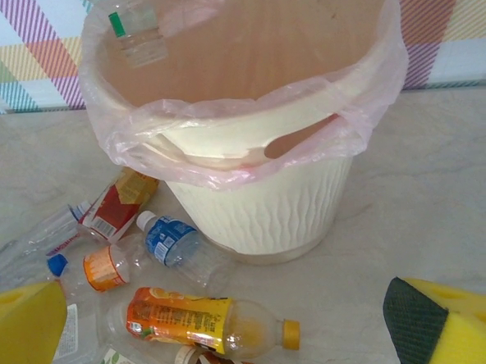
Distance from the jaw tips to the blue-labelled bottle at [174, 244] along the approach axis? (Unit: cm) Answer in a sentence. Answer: Moving straight along its axis, the tool tip reaches the level of the blue-labelled bottle at [174, 244] after 27.9 centimeters.
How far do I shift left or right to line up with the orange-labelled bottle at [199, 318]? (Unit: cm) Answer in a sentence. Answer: Lining my fingers up with the orange-labelled bottle at [199, 318] takes a sideways move of 2.6 centimeters to the left.
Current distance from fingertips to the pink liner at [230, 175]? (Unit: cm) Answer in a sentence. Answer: Measured at the fingertips, my distance to the pink liner at [230, 175] is 15.3 centimeters.
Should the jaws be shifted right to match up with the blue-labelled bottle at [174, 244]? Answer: no
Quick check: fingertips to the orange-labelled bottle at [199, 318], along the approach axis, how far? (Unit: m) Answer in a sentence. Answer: Only counting the approach direction, the orange-labelled bottle at [199, 318] is forward of the fingertip plane by 0.190 meters.
